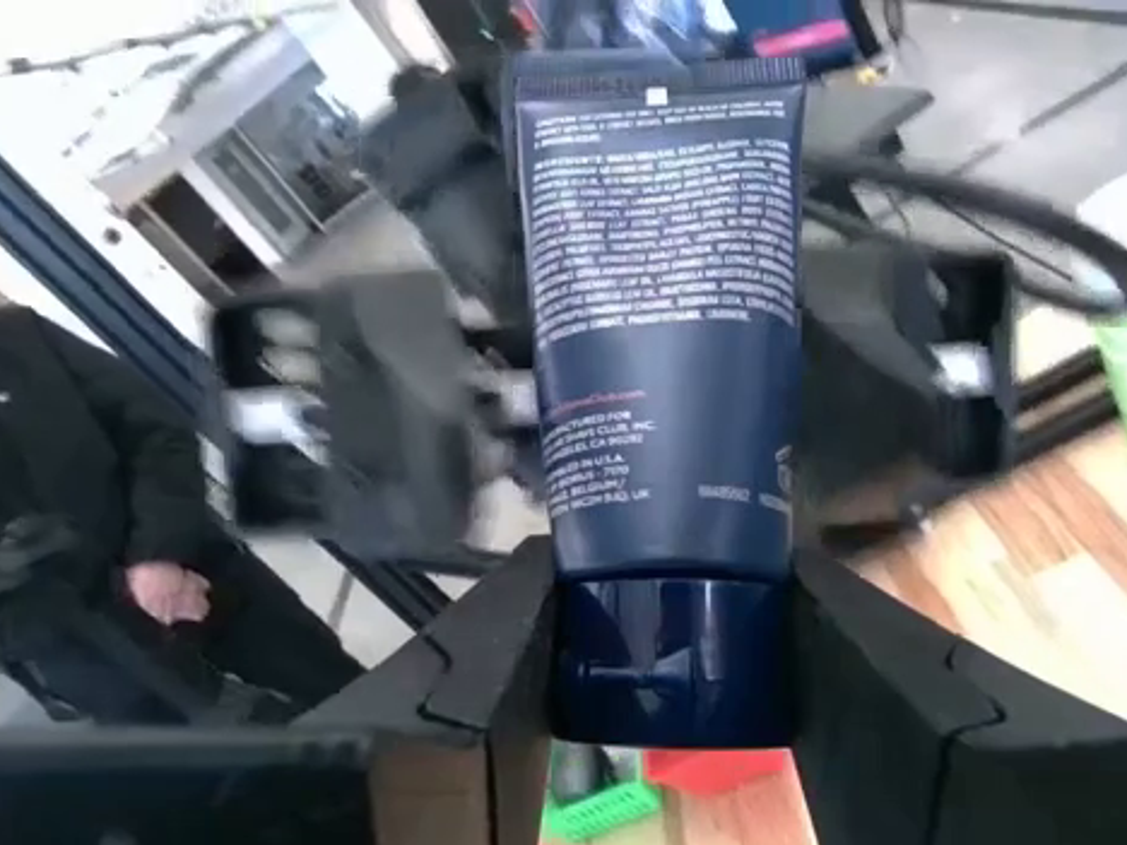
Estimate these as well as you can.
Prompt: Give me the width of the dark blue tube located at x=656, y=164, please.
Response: 3.3 cm

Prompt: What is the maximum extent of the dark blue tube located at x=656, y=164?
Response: 8.6 cm

